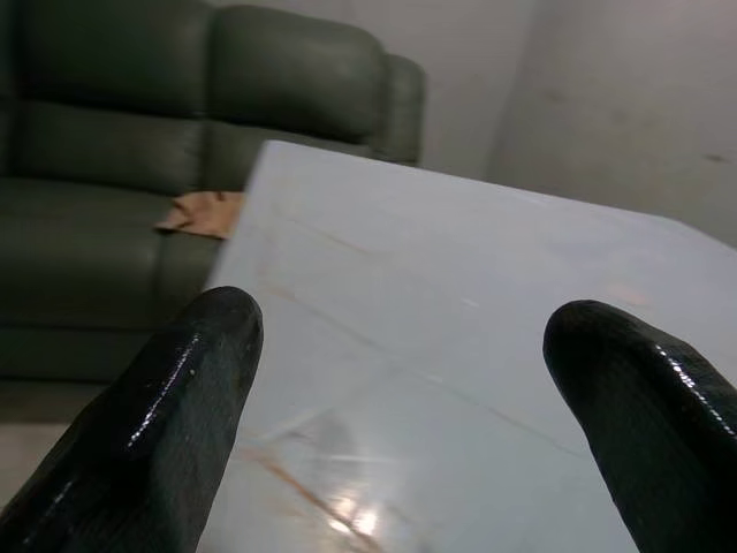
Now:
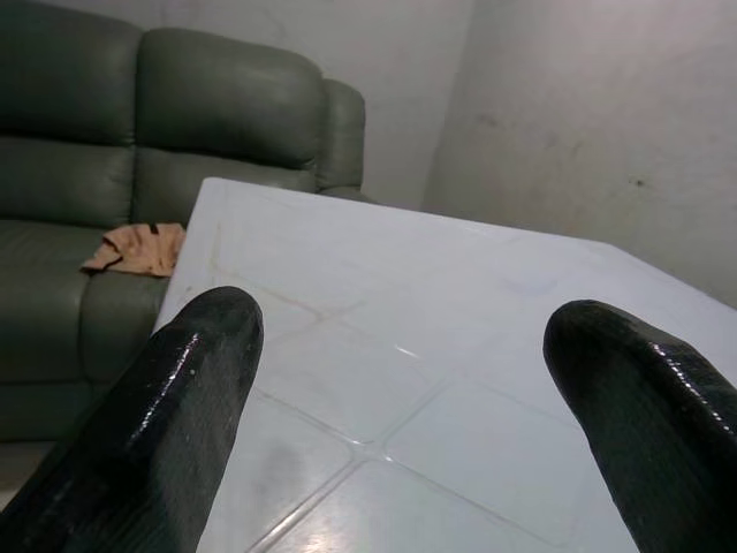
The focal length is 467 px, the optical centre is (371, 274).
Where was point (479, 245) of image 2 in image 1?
[534, 213]
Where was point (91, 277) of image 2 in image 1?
[164, 236]
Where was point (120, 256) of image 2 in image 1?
[189, 219]
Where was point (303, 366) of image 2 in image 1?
[352, 294]
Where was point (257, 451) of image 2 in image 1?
[308, 352]
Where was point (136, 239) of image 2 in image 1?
[204, 204]
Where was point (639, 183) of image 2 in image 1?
[716, 159]
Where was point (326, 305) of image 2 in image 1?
[377, 249]
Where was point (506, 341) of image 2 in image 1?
[552, 292]
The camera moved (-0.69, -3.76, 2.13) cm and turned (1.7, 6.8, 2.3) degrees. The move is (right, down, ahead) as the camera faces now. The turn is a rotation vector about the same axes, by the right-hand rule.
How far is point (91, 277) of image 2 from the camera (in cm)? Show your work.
Match in image 1: (164, 236)
Lens distortion: small
Without the rotation = (164, 236) rotated by (-1.7, -6.8, -2.3) degrees = (93, 258)
Parallax in y = 258 - 277 = -19 px
Pixels from centre = 258 - 274 = -16 px
Depth = (focal length * move down - pixels from centre * move ahead) / parallax = (467 * (-3.76) - (-16) * 2.13) / (-19) = (-1755.92 - (-34.08)) / (-19) = -1721.84 / (-19) = 90.6 cm
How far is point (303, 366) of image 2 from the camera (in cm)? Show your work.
Match in image 1: (352, 294)
Lens distortion: small
Without the rotation = (352, 294) rotated by (-1.7, -6.8, -2.3) degrees = (297, 310)
Parallax in y = 310 - 366 = -56 px
Pixels from centre = 310 - 274 = 36 px
Depth = (focal length * move down - pixels from centre * move ahead) / parallax = (467 * (-3.76) - 36 * 2.13) / (-56) = (-1755.92 - 76.68) / (-56) = -1832.6 / (-56) = 32.7 cm
